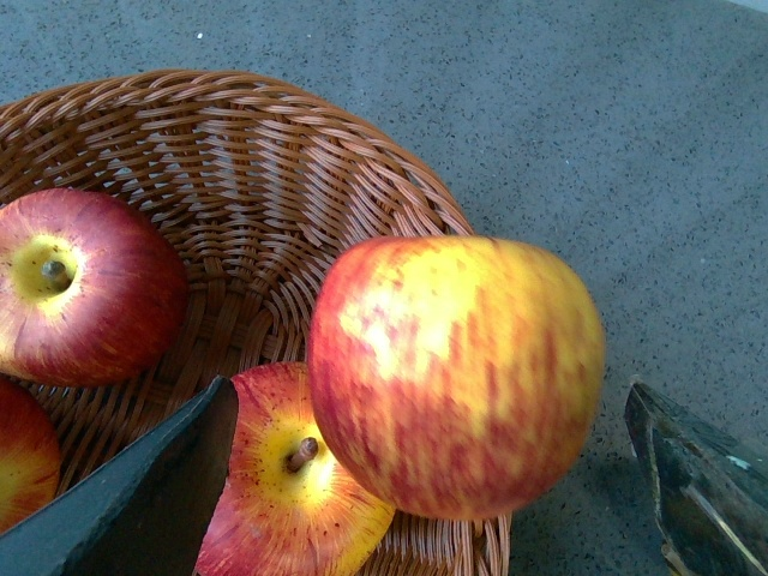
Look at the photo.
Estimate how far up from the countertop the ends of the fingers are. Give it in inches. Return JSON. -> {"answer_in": 4.8}
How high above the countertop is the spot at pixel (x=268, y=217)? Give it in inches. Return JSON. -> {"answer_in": 0.6}
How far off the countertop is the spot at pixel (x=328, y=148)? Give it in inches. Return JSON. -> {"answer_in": 2.5}
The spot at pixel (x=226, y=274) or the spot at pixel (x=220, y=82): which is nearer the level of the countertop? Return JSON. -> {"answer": "spot at pixel (x=226, y=274)"}
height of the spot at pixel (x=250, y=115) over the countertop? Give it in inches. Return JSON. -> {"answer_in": 2.5}
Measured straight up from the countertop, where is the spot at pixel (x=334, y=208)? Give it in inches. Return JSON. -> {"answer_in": 1.5}
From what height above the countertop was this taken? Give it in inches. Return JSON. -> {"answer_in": 8.8}
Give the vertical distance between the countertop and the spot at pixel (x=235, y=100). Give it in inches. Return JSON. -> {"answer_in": 2.7}
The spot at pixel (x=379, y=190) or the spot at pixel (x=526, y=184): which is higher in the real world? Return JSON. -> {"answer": "spot at pixel (x=379, y=190)"}
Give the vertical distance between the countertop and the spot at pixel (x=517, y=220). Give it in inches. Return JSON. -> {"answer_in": 0.0}
